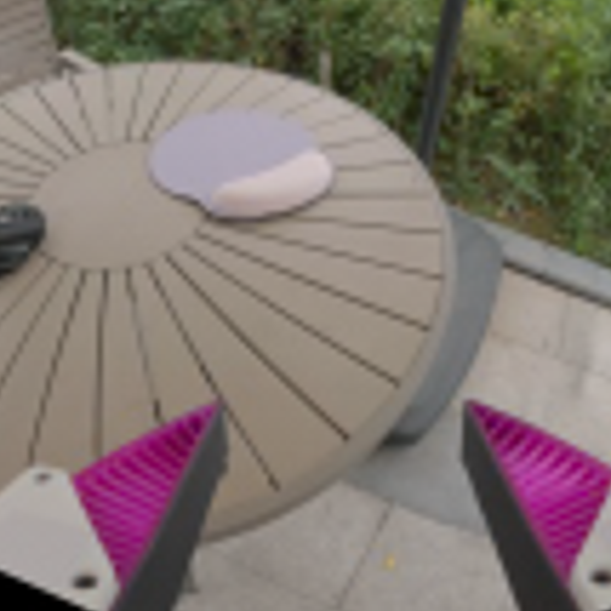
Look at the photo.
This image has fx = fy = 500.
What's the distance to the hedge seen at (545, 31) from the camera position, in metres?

~1.353 m.

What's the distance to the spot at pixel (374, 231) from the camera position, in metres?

~0.571 m.

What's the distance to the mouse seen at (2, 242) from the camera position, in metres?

~0.466 m.

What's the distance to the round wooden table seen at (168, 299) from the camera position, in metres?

~0.487 m.

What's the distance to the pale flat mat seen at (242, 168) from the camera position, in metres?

~0.626 m.

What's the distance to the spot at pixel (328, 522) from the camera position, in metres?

~1.085 m.

